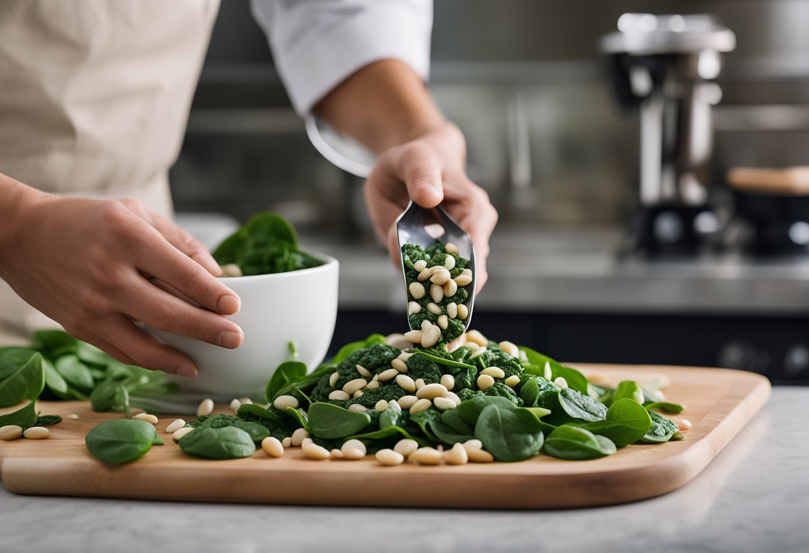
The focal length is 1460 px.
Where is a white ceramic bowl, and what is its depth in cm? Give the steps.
Position in the image: (265, 331)
Edge pixels: (183, 389), (339, 272)
Size in the image = √((339 - 183)² + (389 - 272)²) = 195 px
Actual size ≈ 15.0 cm
Depth = focal length × actual size / size in the image = 1460 × 15.0 / 195 = 112.3 cm
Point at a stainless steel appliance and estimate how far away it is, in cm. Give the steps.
Position in the image: (671, 119)
Edge pixels: (666, 16), (676, 250)
Size in the image = √((676 - 666)² + (250 - 16)²) = 234 px
Actual size ≈ 33.3 cm
Depth = focal length × actual size / size in the image = 1460 × 33.3 / 234 = 207.8 cm
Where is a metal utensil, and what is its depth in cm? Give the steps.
Position in the image: (429, 234)
Edge pixels: (408, 205), (474, 303)
Size in the image = √((474 - 408)² + (303 - 205)²) = 118 px
Actual size ≈ 9.6 cm
Depth = focal length × actual size / size in the image = 1460 × 9.6 / 118 = 118.8 cm
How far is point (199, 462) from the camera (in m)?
0.97
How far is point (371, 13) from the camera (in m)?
1.46
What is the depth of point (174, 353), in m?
1.09
